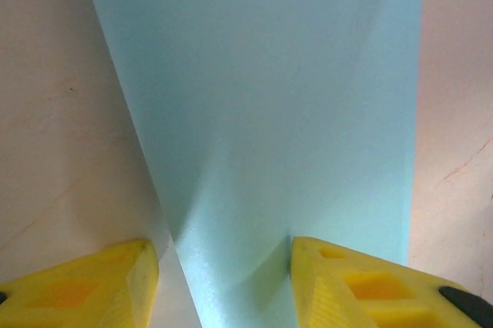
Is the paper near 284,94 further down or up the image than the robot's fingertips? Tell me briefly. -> In the image, the paper near 284,94 appears further up.
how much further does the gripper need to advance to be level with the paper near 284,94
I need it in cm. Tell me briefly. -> Approx. 1.6 cm.
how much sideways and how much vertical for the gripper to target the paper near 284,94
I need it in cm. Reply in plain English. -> 1.7 cm to the right and 4.1 cm up in the tool frame.
